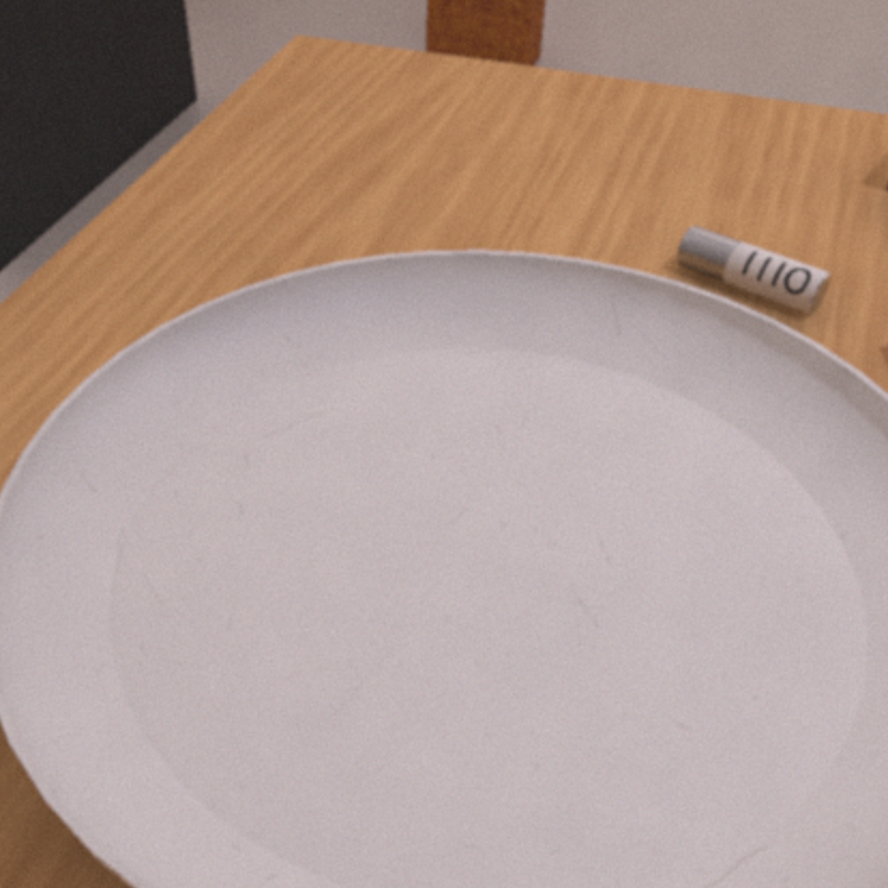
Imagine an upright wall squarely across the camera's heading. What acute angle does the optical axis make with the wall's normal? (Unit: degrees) 40°
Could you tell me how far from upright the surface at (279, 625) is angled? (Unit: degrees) 90°
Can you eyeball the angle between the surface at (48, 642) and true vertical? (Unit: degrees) 62°
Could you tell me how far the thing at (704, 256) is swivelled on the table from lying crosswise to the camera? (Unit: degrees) 37°
